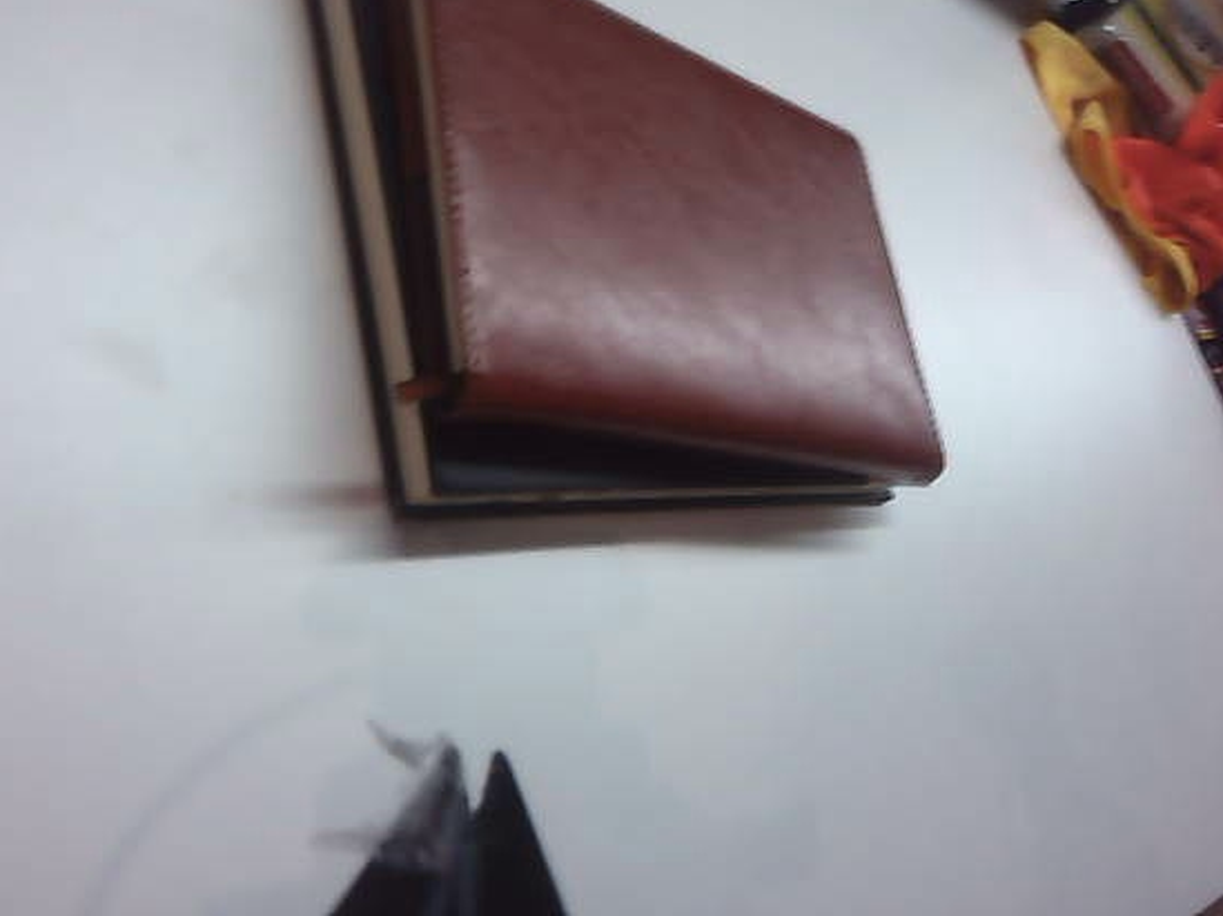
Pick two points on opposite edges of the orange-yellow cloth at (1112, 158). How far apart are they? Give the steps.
Physical span: about 24.5 cm
Opposite edges: (1051, 23), (1181, 308)
Span in pixels = sqrt((1181 - 1051)^2 + (308 - 23)^2) = 313 px
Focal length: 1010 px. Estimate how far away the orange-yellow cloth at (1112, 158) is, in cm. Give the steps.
Depth = focal length * physical span / span in pixels = 1010 * 24.5 / 313 = 79.1 cm
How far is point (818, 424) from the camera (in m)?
0.326
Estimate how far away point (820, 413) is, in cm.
32.9
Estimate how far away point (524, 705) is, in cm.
26.7
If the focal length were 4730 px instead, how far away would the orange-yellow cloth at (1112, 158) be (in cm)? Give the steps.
Depth = focal length * physical span / span in pixels = 4730 * 24.5 / 313 = 370.2 cm
